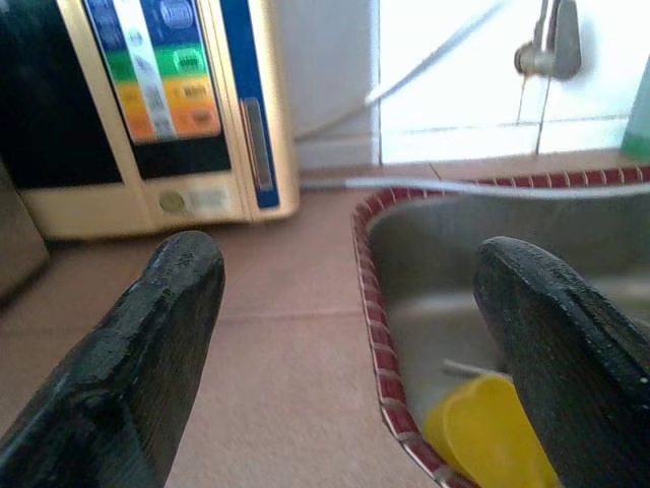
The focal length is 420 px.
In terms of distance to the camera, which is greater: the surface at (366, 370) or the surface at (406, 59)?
The surface at (406, 59) is deeper.

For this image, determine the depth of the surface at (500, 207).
Around 43 cm.

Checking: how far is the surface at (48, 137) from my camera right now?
Roughly 30 cm from the viewpoint.

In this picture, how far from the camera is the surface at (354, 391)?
The surface at (354, 391) sits about 22 cm away.

